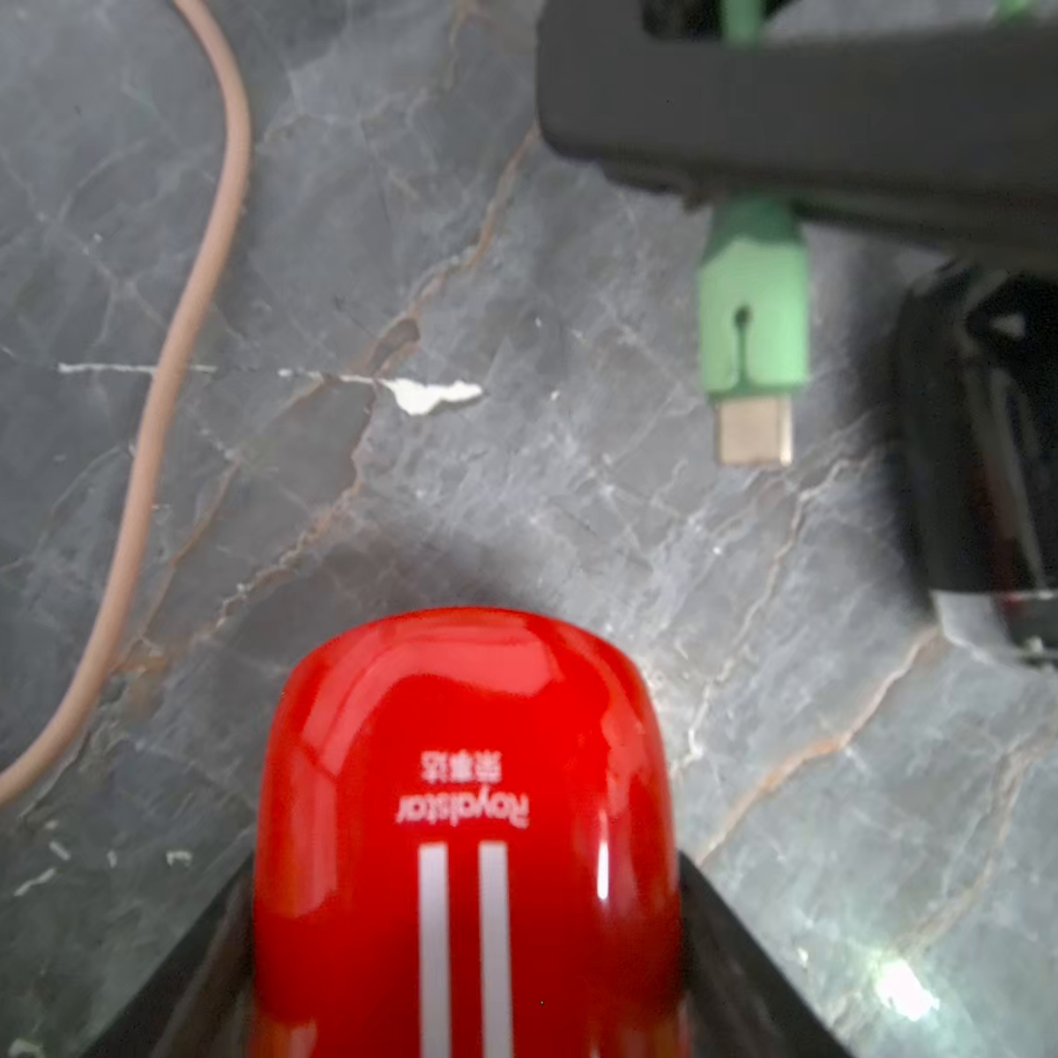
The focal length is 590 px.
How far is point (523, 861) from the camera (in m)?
0.066
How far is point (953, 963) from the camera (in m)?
0.118
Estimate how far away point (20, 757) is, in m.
0.093
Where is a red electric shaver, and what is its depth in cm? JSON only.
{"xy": [465, 804], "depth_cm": 6.7}
